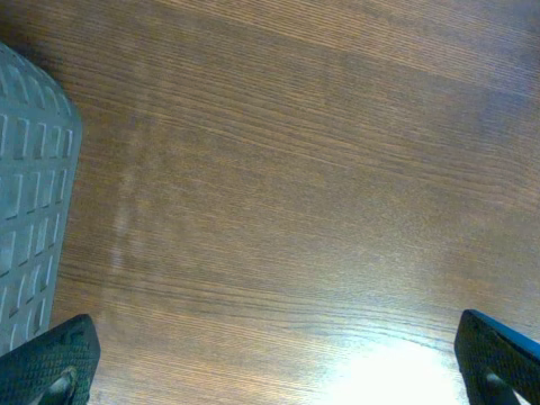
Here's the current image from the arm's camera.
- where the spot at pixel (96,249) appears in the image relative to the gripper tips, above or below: Above.
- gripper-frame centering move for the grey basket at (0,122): Left by 157 millimeters, up by 24 millimeters.
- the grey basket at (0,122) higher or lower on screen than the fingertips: Higher.
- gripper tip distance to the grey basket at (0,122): 206 millimeters.
